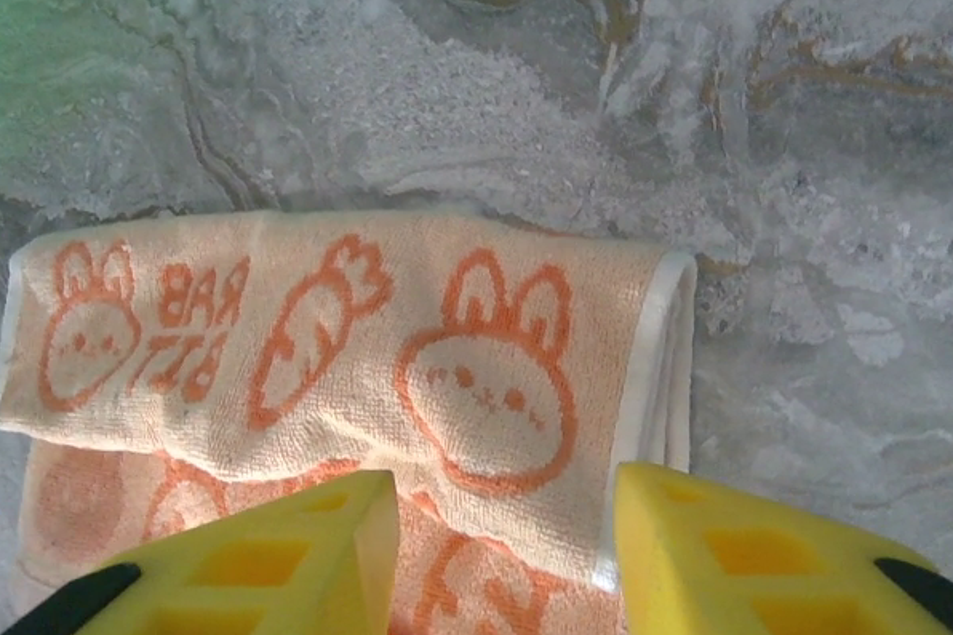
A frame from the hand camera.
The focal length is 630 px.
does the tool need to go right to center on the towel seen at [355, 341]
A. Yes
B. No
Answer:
B.
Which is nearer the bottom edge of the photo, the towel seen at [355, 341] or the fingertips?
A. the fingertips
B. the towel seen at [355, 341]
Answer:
A.
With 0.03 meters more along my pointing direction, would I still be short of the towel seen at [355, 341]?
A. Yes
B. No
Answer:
A.
